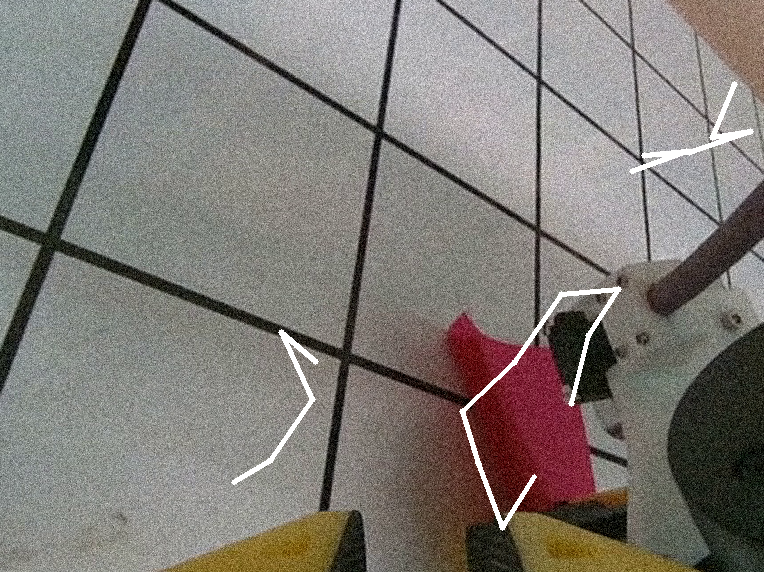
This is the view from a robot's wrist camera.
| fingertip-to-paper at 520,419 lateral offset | 3.7cm to the right |
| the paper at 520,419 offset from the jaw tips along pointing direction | 15.9cm |
